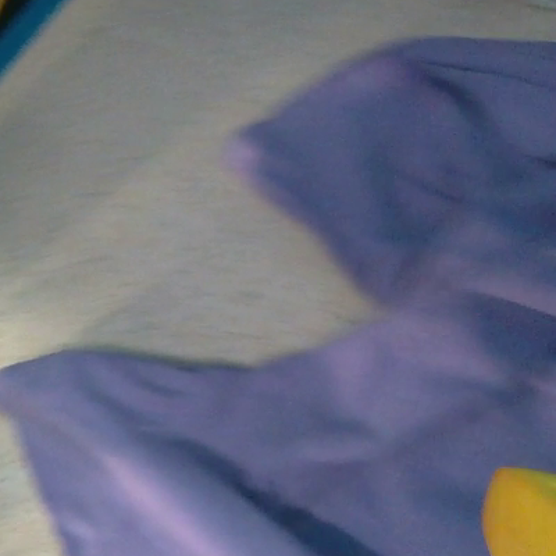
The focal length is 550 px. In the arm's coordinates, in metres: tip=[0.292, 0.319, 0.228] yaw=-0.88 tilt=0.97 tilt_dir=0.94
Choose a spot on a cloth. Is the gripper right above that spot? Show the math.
Cloth: at (398, 430)
Spot straight below the gripper: (376, 544)
Error right in the picture ≈ 0.019 m
Error up in the picture ≈ 0.054 m
Picture right, in the arm's axes = (cos(yaw), sin(yaw)) = (cos(-0.88), sin(-0.88)) = (0.637, -0.771)
Picture up, in the arm's axes = (-sin(yaw), cos(yaw)) = (0.771, 0.637)
Move = error right · picture right + error up · picture up = 0.019 · (0.637, -0.771) + 0.054 · (0.771, 0.637) = (0.054, 0.020) m
New position = tip + move = (0.292, 0.319) + (0.054, 0.020) = (0.346, 0.339) m
Distance to move = √(0.054² + 0.020²) = 0.058 m
Lined up (within 0.02 m)? 0.058 ≥ 0.02, so no
